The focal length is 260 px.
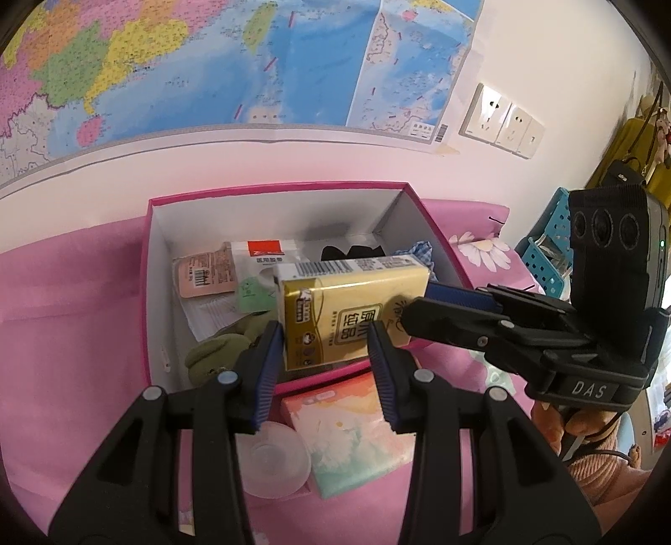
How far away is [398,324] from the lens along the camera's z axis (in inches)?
4.89

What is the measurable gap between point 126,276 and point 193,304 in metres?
0.118

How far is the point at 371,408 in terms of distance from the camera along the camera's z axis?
172 millimetres

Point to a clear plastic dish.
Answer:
(273, 461)

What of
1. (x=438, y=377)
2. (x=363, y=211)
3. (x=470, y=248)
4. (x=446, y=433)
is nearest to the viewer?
(x=446, y=433)

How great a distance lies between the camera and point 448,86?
0.235 m

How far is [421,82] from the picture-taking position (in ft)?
0.744

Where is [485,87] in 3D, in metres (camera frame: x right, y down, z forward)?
(0.218, -0.241, 0.239)

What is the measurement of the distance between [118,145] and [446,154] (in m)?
0.415

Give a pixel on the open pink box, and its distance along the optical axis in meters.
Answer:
(273,188), 0.235 meters

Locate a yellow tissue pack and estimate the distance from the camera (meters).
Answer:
[336,306], 0.109 meters

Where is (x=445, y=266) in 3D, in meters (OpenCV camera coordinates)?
(0.126, 0.002, 0.252)

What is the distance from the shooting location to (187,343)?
0.678ft

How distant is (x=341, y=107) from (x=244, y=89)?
101 millimetres

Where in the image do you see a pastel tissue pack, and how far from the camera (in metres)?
(348, 428), 0.158 metres

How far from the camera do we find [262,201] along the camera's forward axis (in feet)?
0.796

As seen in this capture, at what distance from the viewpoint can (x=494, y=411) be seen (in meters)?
0.054

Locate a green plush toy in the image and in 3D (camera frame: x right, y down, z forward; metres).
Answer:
(214,352), at (-0.082, 0.066, 0.171)

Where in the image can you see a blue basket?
[545, 252]

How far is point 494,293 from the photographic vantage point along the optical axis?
0.426ft

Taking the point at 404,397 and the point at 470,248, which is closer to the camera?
the point at 404,397

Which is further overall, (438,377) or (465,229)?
(465,229)

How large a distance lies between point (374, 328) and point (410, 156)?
0.287 meters
